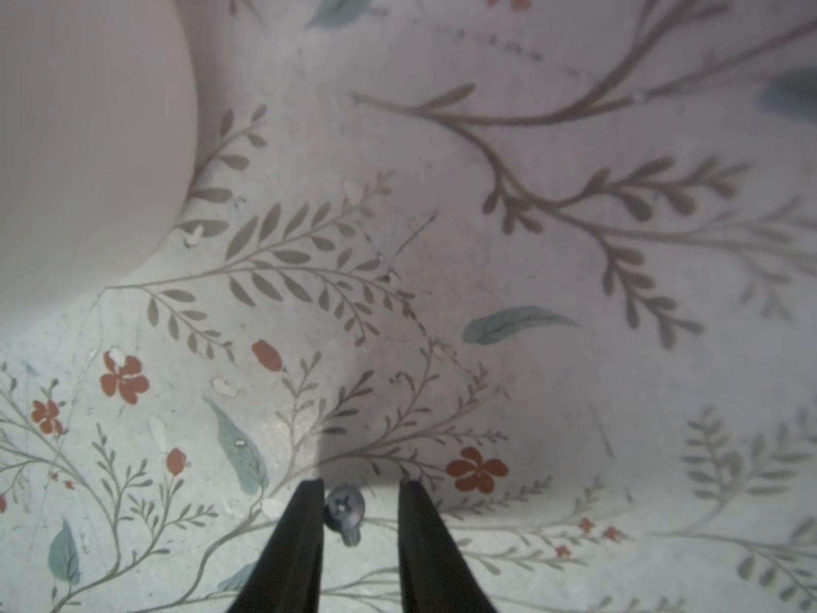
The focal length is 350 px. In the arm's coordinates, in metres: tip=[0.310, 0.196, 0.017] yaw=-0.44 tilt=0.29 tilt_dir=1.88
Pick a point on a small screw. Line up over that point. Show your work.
Small screw: pixel (344, 501)
Where the gripper would land: (364, 487)
Offset right in the image ≈ -0.006 m
Offset up in the image ≈ -0.003 m
Image right, in the arm's axes = (cos(yaw), sin(yaw)) = (cos(-0.44), sin(-0.44)) = (0.905, -0.426)
Image up, in the arm's axes = (-sin(yaw), cos(yaw)) = (0.426, 0.905)
Move = offset right · image right + offset up · image up = -0.006 · (0.905, -0.426) + (-0.003) · (0.426, 0.905) = (-0.007, 0.000) m
Target = tip + move = (0.310, 0.196) + (-0.007, 0.000) = (0.303, 0.196) m
Distance to move = √((-0.007)² + 0.000²) = 0.007 m
Lined up before the move (within 0.02 m)? 0.007 < 0.02, so yes
